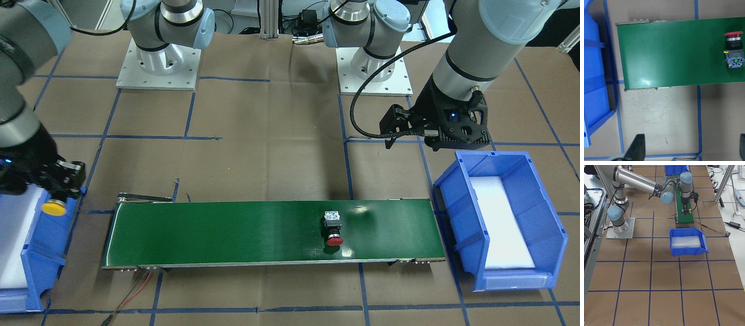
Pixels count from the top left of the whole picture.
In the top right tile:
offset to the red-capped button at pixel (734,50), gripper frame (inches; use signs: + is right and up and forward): 4.1, 4.1, 7.9
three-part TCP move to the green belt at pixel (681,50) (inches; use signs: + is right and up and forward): -0.6, 4.2, 8.5
